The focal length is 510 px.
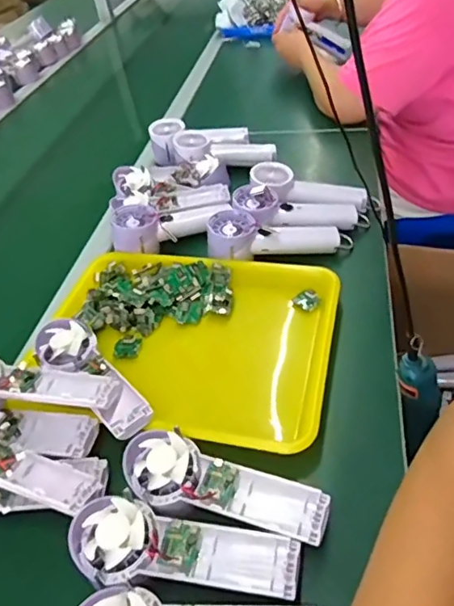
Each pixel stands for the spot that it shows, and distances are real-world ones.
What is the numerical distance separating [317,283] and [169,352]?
0.643ft

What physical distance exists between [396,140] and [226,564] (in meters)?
0.882

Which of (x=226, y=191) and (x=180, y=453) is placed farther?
(x=226, y=191)

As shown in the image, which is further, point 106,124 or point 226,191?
point 106,124

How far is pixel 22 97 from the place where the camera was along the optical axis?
1.317 metres

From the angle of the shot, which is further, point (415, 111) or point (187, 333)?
point (415, 111)

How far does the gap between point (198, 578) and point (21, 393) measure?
23.1 centimetres

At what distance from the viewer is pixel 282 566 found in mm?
410

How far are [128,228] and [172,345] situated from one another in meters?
0.190

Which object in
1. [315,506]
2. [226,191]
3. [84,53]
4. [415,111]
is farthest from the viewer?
[84,53]

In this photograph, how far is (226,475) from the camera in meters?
0.450

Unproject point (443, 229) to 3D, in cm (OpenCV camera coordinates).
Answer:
(49.2, -16.6, 110.7)

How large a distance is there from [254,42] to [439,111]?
566mm

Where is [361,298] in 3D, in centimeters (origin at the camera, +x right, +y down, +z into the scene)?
(18.6, -0.7, 69.0)

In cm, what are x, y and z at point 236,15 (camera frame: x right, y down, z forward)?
(2.5, -79.2, 133.8)

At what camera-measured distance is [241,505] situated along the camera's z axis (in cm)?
44.5

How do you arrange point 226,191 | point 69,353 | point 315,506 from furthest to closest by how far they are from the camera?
point 226,191 → point 69,353 → point 315,506

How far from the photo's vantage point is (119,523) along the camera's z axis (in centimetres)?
42.1

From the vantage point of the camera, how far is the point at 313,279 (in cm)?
61.8

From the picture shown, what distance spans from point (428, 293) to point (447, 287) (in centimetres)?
4.3

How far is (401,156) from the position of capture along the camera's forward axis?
1.013 meters

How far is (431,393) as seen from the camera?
0.481m

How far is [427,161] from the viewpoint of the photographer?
3.265ft
